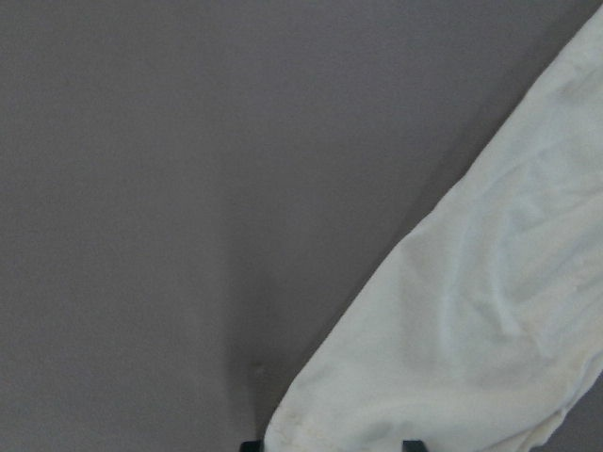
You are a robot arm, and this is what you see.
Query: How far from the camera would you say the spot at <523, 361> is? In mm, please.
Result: 178mm
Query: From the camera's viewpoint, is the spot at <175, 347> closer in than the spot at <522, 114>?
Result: yes
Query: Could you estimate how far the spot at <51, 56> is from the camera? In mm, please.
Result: 147mm
